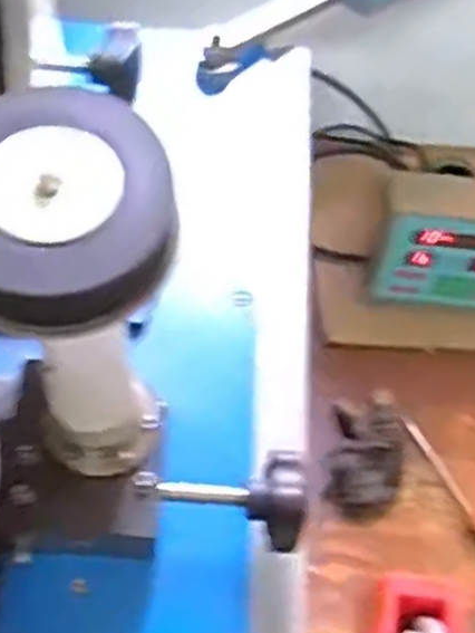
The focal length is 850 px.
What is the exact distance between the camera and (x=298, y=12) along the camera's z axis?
2.588 feet

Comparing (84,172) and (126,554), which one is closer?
(84,172)

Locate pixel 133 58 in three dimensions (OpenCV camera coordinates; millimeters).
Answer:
(-78, -191, 628)

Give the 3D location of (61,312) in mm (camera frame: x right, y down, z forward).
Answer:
(-92, -2, 441)

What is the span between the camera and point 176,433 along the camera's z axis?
2.233ft

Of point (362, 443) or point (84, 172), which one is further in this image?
point (362, 443)

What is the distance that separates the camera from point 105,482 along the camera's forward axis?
1.757 feet

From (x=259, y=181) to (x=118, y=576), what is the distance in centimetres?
35.2

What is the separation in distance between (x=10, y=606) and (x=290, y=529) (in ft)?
0.63

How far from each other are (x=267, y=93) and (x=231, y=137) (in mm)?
67

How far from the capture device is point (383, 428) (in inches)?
32.13

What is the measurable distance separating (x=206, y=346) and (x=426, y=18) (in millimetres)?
489

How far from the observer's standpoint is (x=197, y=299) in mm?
677

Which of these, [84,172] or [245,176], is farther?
[245,176]

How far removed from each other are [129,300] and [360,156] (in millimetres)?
587

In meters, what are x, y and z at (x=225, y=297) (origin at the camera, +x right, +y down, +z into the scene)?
(-0.010, -0.015, 0.678)

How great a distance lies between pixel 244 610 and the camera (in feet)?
1.89

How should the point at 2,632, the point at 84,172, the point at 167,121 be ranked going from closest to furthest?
the point at 84,172
the point at 2,632
the point at 167,121

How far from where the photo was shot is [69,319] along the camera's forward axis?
0.45 meters

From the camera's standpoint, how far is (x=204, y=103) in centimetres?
75.6

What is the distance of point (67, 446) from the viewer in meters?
0.53

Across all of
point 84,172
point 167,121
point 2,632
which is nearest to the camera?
point 84,172

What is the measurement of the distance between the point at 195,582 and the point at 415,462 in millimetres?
341
